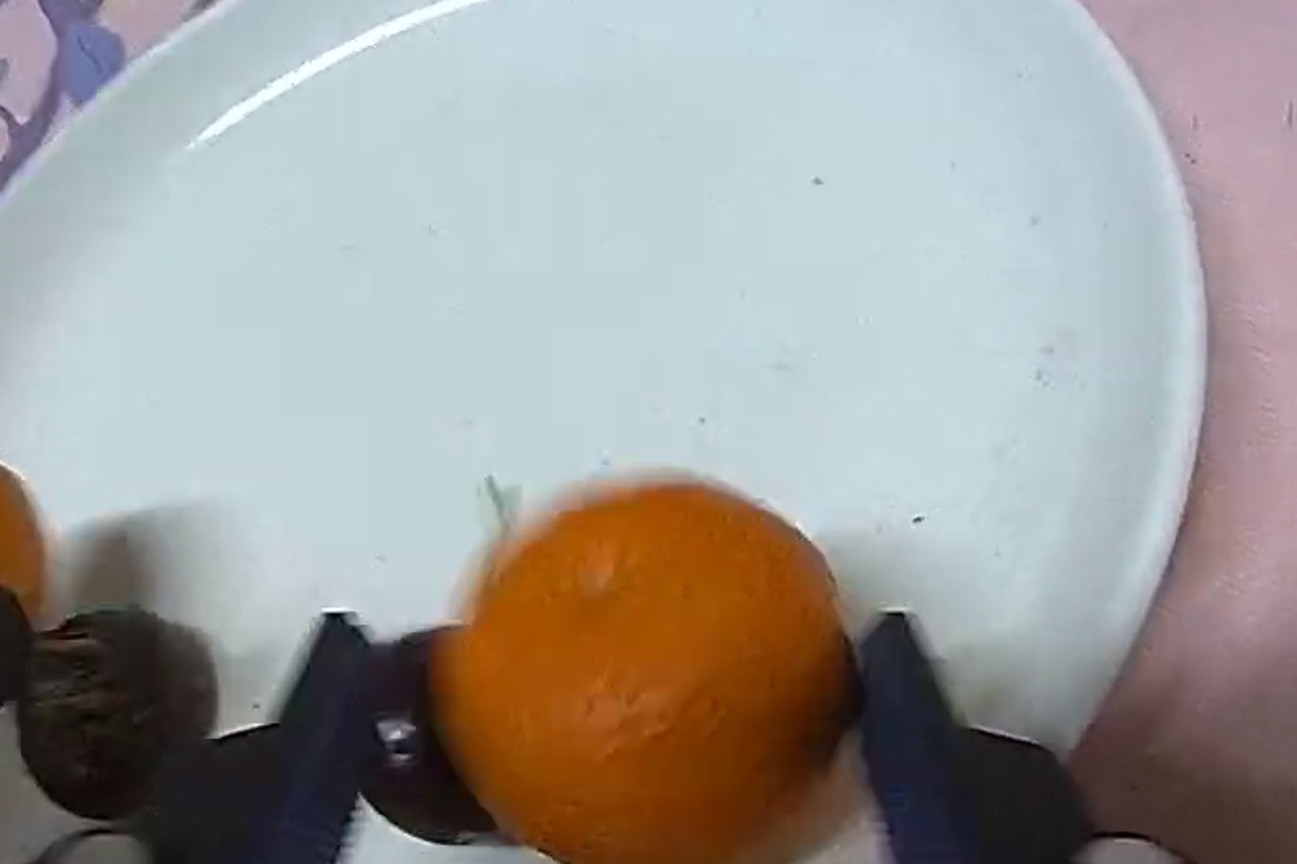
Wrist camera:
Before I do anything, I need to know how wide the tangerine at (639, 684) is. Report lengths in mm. Maybe 40 mm.
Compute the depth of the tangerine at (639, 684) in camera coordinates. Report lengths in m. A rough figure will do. Around 0.11 m.
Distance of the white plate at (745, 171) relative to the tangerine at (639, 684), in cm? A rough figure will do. About 13 cm.
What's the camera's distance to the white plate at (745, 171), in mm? That's 212 mm.
